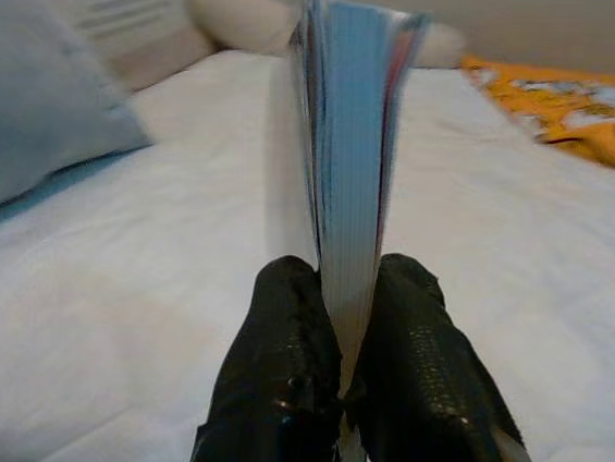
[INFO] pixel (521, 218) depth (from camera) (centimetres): 57
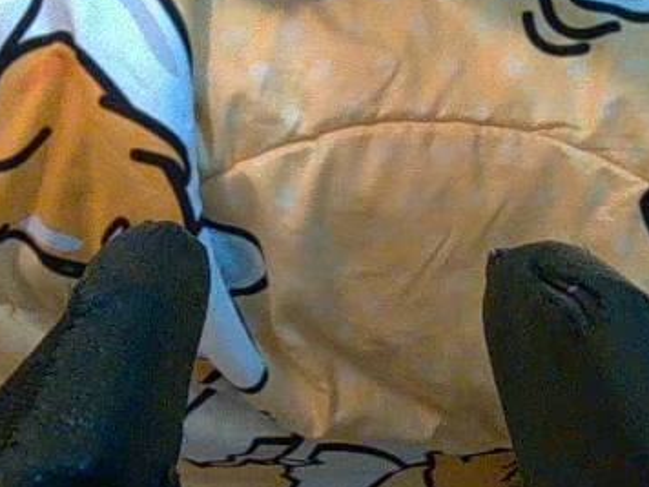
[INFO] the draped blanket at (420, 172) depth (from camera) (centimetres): 37
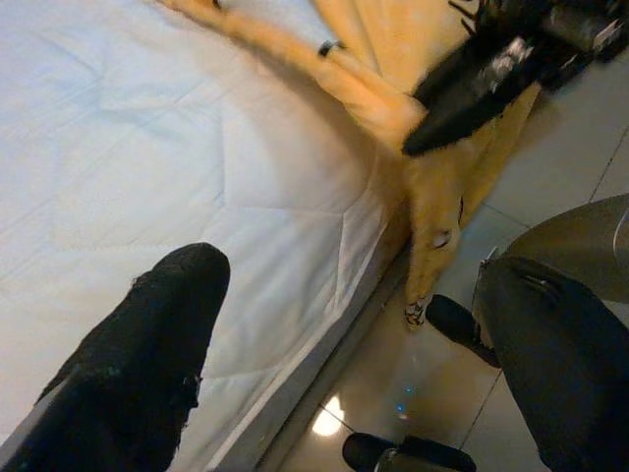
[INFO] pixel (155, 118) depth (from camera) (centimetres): 30
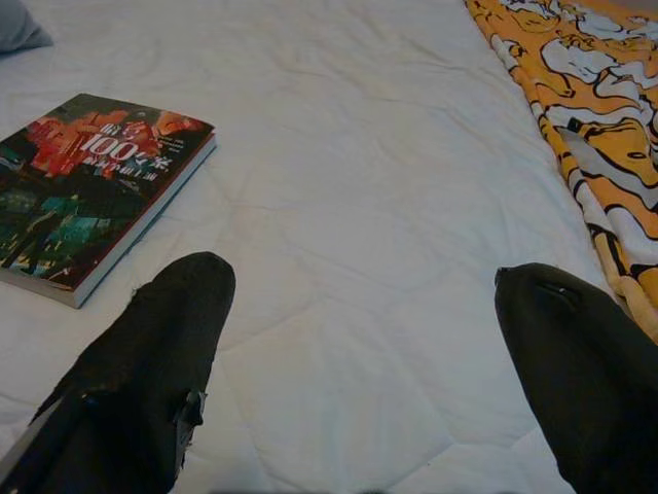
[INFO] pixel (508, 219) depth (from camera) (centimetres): 42
